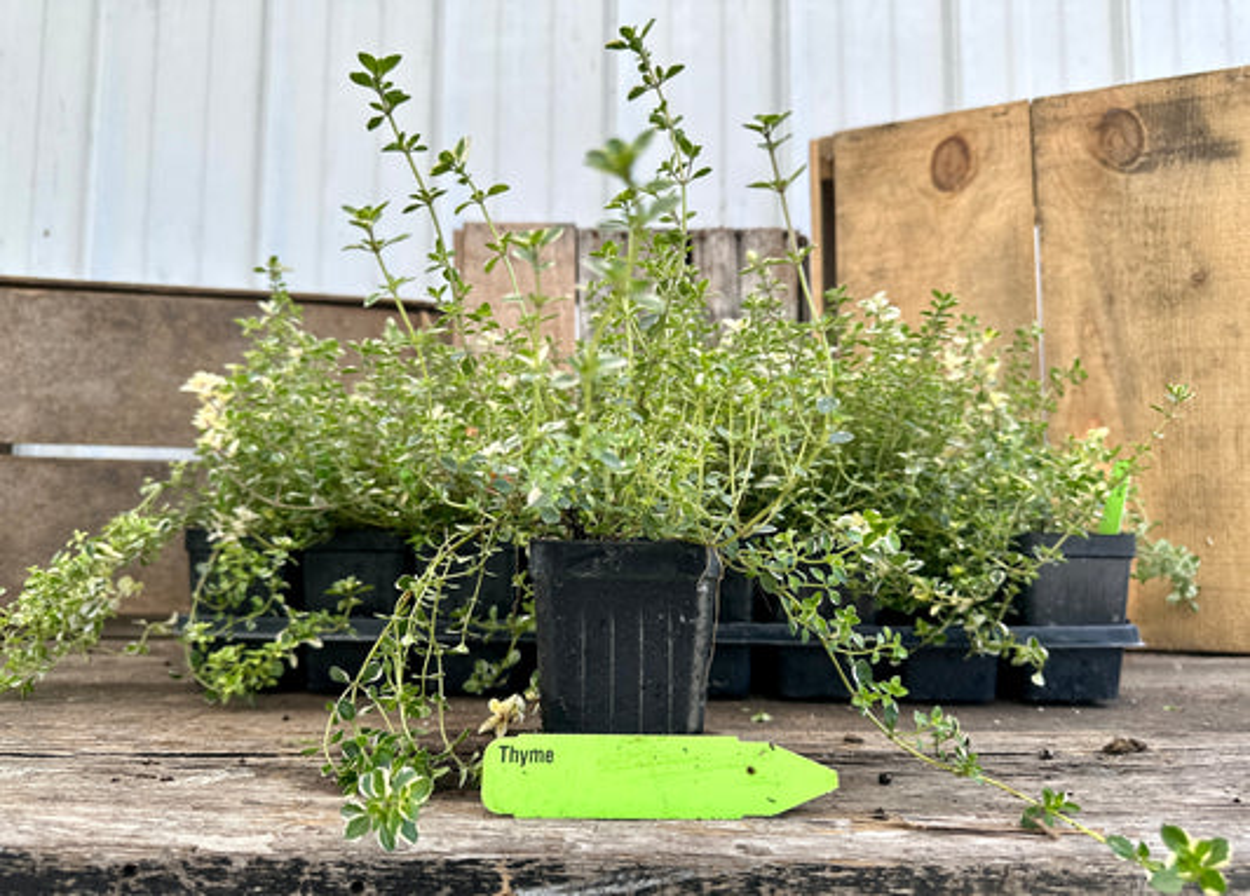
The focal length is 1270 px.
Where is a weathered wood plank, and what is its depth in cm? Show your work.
Position in the image: (936, 212)
Edge pixels: (817, 158), (1033, 252)
Apparent size = sqrt((1033 - 817)^2 + (252 - 158)^2) = 236 px
Real size: about 18.5 cm
Depth = focal length * real size / apparent size = 1270 * 18.5 / 236 = 99.6 cm
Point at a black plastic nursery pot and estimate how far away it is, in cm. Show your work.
Position in the image: (625, 634)
Edge pixels: (622, 542), (625, 732)
Apparent size = sqrt((625 - 622)^2 + (732 - 542)^2) = 190 px
Real size: about 7.1 cm
Depth = focal length * real size / apparent size = 1270 * 7.1 / 190 = 47.5 cm
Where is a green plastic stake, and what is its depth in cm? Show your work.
Position in the image: (646, 777)
Edge pixels: (486, 772), (833, 777)
Apparent size = sqrt((833 - 486)^2 + (777 - 772)^2) = 347 px
Real size: about 11.7 cm
Depth = focal length * real size / apparent size = 1270 * 11.7 / 347 = 42.8 cm
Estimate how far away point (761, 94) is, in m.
1.399
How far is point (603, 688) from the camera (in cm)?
47.1
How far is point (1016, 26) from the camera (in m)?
1.378
